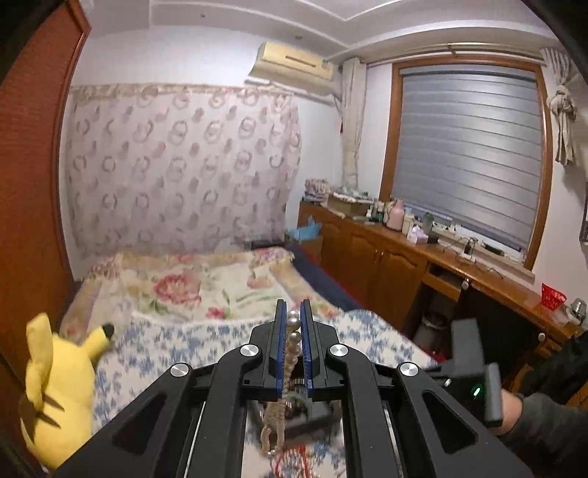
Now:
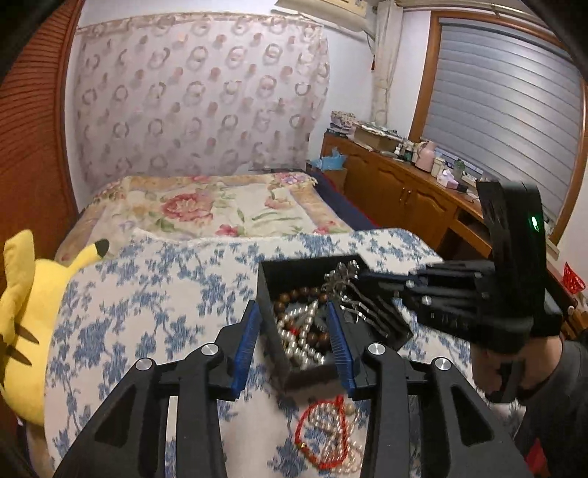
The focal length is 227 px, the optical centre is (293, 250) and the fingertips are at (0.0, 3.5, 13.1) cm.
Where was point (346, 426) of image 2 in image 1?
[308, 464]
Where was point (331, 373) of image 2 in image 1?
[298, 430]
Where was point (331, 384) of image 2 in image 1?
[297, 438]
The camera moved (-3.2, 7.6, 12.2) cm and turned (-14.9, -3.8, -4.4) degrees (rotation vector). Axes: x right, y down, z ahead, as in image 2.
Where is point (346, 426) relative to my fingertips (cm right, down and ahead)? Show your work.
In image 1: (308, 464)
Lens distortion: too large to triangulate
Depth by eye ≈ 15.1 cm
Right of the camera ≈ 4.7 cm
Down from the camera ≈ 15.5 cm
Offset = (right, down, depth) - fingertips = (4.7, 15.5, 15.1) - (0.0, 3.5, 13.1) = (4.7, 12.0, 2.0) cm
Between the fingers? no
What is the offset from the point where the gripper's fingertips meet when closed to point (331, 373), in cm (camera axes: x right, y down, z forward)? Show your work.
In image 1: (298, 430)
Lens distortion: too large to triangulate
Depth by eye ≈ 18.0 cm
Right of the camera ≈ 3.4 cm
Down from the camera ≈ 11.1 cm
Offset = (right, down, depth) - fingertips = (3.4, 11.1, 18.0) - (0.0, 3.5, 13.1) = (3.4, 7.6, 4.9) cm
Between the fingers? no
